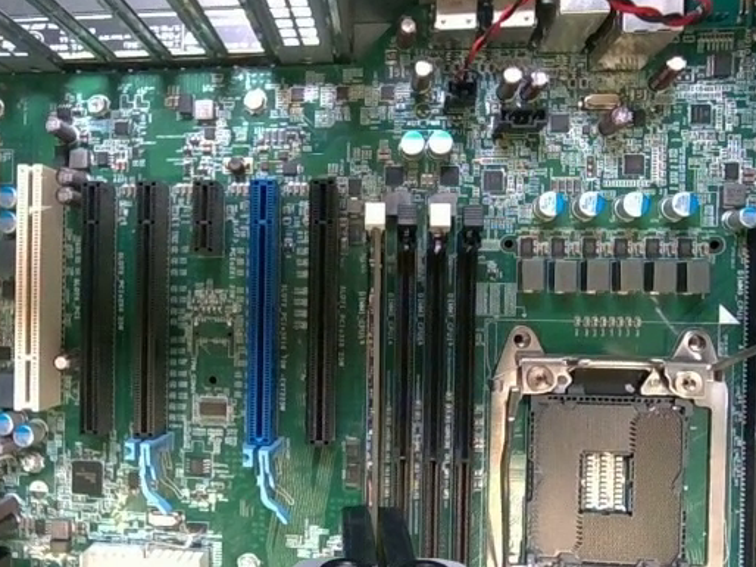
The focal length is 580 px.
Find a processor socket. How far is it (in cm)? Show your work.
Pixel: (609, 483)
Edge pixels: (528, 479), (679, 487)
Apparent span = √((679 - 528)² + (487 - 479)²) = 151 px
Actual span ≈ 4.9 cm
Distance = focal length · actual span / apparent span = 580 · 4.9 / 151 = 18.8 cm
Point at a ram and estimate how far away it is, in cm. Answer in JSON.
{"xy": [375, 374], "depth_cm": 19.8}
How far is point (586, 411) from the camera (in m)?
0.193
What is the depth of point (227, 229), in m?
0.208
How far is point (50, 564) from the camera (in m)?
0.215
